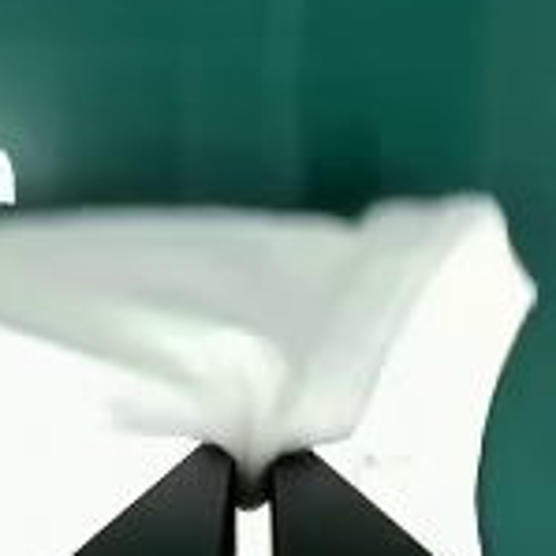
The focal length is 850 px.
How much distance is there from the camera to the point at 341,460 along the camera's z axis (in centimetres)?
27.7

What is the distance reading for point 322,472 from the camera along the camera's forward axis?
0.475 ft

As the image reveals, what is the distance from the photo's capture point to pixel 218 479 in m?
0.138

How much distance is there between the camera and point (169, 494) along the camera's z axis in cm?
13.0

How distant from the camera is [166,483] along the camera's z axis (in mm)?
135

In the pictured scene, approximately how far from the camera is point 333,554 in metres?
0.116

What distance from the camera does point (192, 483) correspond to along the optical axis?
135 millimetres

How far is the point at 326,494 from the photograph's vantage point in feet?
0.440
